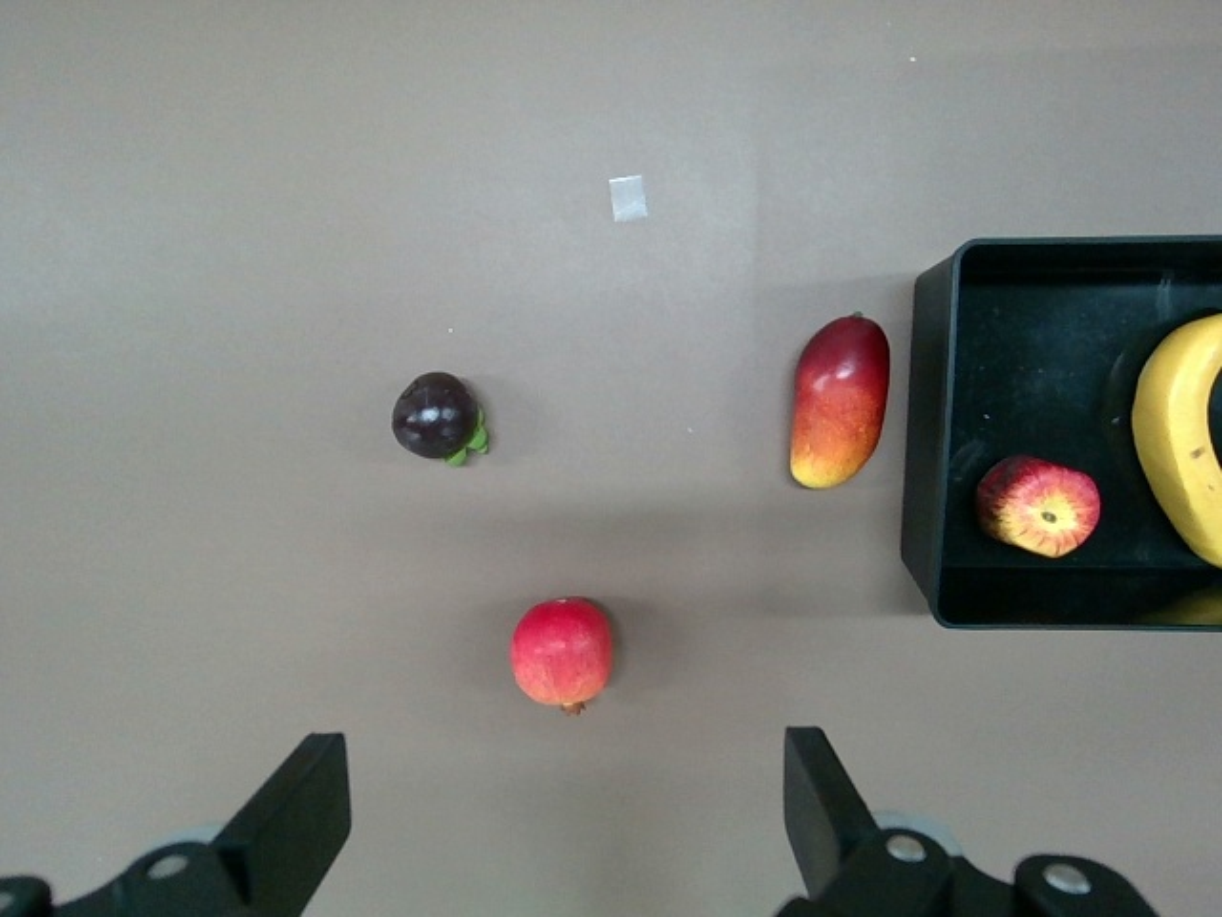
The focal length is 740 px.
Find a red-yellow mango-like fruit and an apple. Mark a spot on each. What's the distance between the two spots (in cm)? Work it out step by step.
Red-yellow mango-like fruit: pixel (842, 398), depth ~ 49.2 cm
Apple: pixel (1039, 507), depth ~ 48.7 cm
Gap in the image plane ~ 14.8 cm
Depth gap = 49.2 - 48.7 = 0.5 cm
Straight-line distance = sqrt(gap in the image plane**2 + depth gap**2) = sqrt(14.8**2 + 0.5**2) = 14.8 cm
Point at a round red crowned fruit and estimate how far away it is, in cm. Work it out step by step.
Position in the image: (560, 652)
Opposite edges: (562, 598), (562, 707)
Span in the image = 707 - 598 = 109 px
Physical span ~ 7.8 cm
Distance from the camera = focal length * physical span / span in the image = 740 * 7.8 / 109 = 53.0 cm
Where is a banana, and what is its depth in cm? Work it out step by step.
Position in the image: (1184, 440)
Opposite edges: (1176, 329), (1176, 532)
Span in the image = 532 - 329 = 203 px
Physical span ~ 14.3 cm
Distance from the camera = focal length * physical span / span in the image = 740 * 14.3 / 203 = 52.1 cm
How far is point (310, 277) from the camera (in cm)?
55.4
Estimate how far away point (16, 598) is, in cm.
61.9
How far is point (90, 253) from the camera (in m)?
0.562
